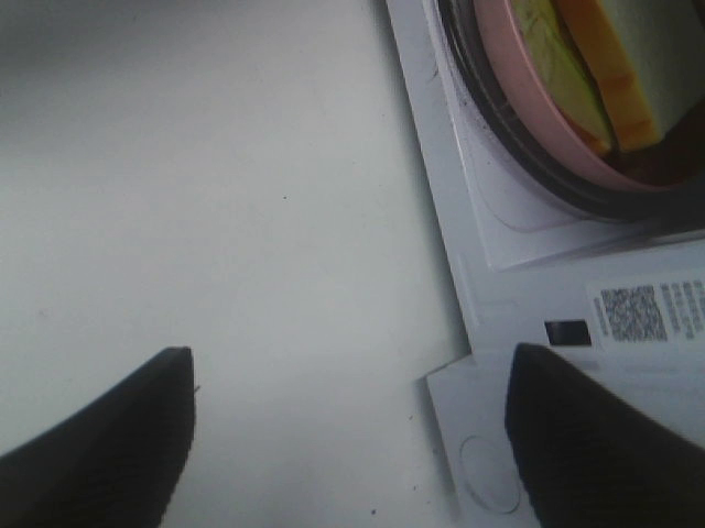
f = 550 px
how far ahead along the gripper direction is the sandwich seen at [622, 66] 18.5 centimeters.
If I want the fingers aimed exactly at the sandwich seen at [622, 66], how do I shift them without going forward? Right: 13.8 centimeters / up: 5.6 centimeters.
